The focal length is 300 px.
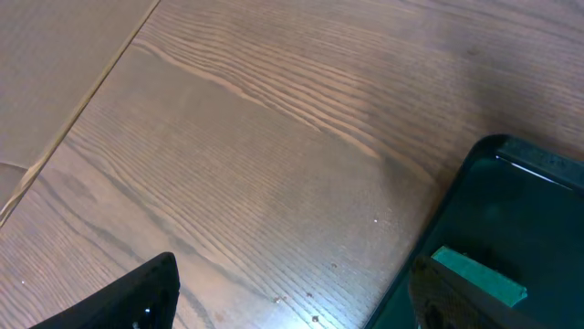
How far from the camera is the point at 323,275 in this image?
0.964 ft

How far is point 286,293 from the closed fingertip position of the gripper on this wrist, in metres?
0.226

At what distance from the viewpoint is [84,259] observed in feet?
1.277

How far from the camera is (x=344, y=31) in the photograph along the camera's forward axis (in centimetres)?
37.2

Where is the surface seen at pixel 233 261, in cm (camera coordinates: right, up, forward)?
(-6.8, -10.7, 32.6)

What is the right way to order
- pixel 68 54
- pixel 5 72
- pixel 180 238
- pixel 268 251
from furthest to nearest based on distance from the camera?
1. pixel 68 54
2. pixel 5 72
3. pixel 180 238
4. pixel 268 251

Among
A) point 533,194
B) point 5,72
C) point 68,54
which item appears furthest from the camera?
point 68,54

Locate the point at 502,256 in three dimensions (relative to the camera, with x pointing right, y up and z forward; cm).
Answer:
(17.8, -7.8, 25.1)

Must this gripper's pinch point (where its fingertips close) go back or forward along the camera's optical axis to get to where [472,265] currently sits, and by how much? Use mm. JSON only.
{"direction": "forward", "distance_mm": 141}

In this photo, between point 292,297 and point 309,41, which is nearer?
point 292,297

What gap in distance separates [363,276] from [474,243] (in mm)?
103

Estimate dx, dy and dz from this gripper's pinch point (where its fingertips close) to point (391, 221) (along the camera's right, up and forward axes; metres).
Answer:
(0.096, -0.022, 0.195)

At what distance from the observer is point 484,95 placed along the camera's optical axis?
0.981 ft

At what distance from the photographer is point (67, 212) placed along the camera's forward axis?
422 millimetres

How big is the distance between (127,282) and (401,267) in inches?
10.09

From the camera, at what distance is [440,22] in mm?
337

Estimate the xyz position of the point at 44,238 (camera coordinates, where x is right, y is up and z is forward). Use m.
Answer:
(-0.360, -0.105, 0.422)

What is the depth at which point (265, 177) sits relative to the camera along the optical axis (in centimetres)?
34.4

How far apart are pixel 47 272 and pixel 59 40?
1.084 feet

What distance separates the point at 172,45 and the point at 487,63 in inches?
16.89

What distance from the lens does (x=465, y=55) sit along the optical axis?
317 millimetres

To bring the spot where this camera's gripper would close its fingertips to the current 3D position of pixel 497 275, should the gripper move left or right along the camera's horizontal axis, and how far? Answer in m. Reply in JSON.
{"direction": "right", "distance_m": 0.158}

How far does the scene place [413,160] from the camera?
0.986 ft

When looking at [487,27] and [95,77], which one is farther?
[95,77]

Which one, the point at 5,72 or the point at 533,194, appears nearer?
the point at 533,194

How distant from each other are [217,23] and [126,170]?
0.829ft

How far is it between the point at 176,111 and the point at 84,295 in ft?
0.872
